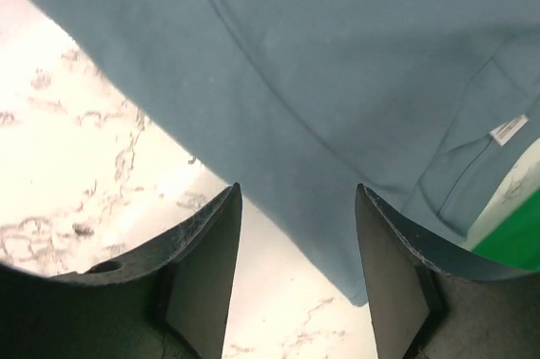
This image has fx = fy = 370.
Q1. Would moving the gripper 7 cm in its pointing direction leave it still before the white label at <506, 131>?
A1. Yes

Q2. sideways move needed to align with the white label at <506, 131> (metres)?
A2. Right 0.142 m

